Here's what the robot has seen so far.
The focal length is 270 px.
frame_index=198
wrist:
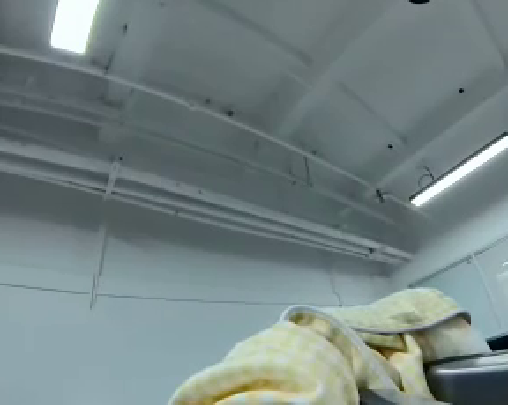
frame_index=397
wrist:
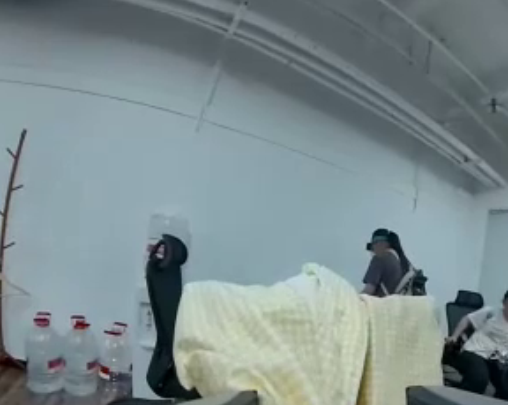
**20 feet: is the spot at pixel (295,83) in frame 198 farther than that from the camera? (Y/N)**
N.

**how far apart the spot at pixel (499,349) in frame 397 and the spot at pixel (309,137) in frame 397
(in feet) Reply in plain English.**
Close to 8.8 feet.

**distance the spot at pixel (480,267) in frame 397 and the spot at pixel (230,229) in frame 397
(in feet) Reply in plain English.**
My estimate is 11.0 feet.

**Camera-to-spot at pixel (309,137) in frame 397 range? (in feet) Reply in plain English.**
It's roughly 8.1 feet from the lens.

